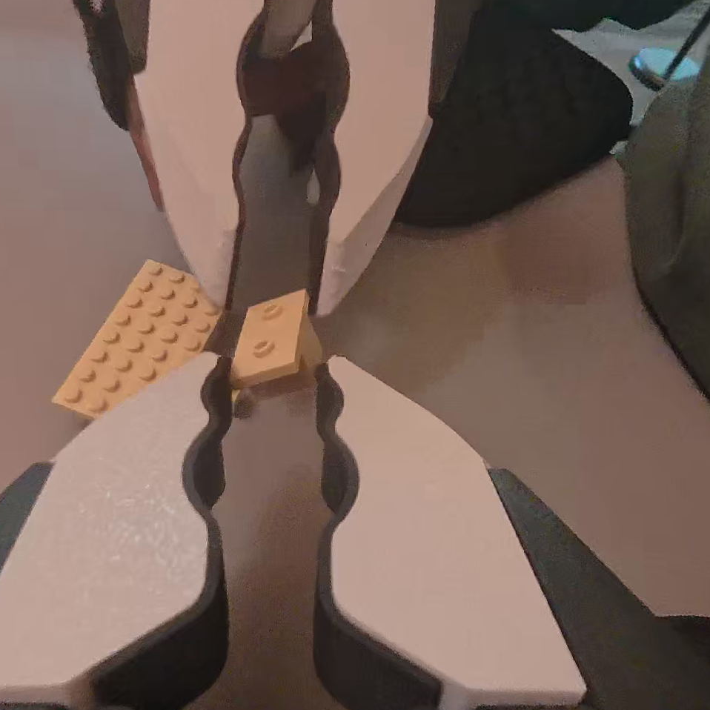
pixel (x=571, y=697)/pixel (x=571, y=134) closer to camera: Pixel (x=571, y=697).
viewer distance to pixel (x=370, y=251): 6.3 inches.
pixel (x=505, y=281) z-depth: 10.3 inches.
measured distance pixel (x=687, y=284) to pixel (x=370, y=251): 5.9 inches.
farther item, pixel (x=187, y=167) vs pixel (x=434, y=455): Pixel (x=187, y=167).
